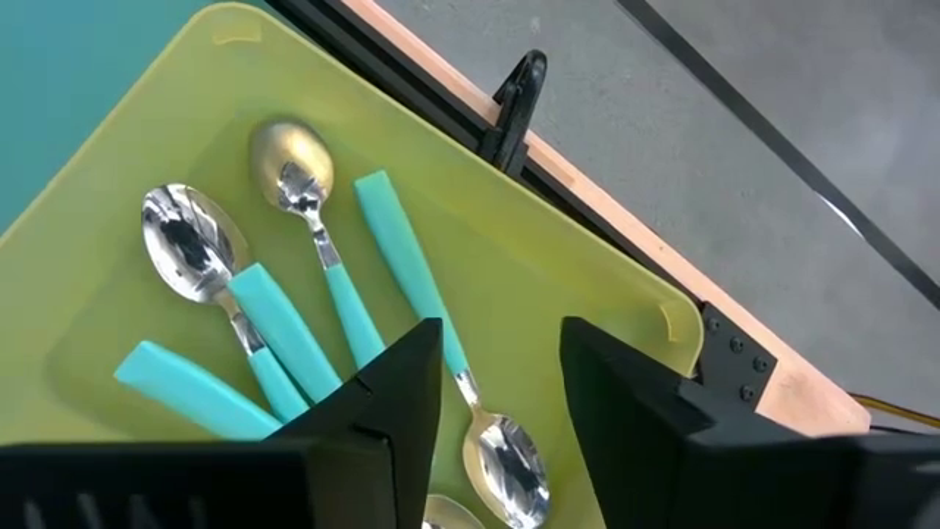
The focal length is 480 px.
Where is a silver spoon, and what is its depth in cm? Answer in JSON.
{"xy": [197, 247], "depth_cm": 20.4}
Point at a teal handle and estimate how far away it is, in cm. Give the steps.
Position in the image: (154, 369)
Opposite edges: (187, 418), (211, 374)
Size in the image = √((211 − 187)² + (418 − 374)²) = 50 px
Actual size ≈ 2.0 cm
Distance = focal length × actual size / size in the image = 480 × 2.0 / 50 = 19.2 cm
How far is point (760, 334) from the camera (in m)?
0.302
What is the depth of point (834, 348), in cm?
140.7
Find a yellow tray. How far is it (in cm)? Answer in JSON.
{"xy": [526, 271], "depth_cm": 26.0}
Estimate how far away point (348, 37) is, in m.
0.245
